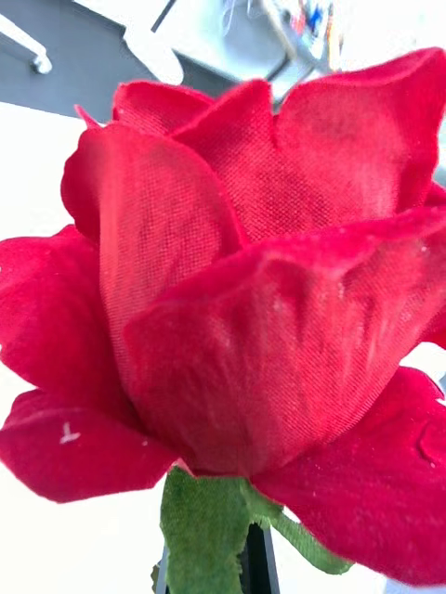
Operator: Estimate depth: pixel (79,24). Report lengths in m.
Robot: 1.732 m
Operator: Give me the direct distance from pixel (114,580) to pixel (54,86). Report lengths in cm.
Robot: 171.3 cm
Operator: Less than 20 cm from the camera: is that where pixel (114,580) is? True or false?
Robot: False
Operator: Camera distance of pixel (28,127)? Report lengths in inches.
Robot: 15.9 in
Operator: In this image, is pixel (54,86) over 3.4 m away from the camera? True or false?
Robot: False
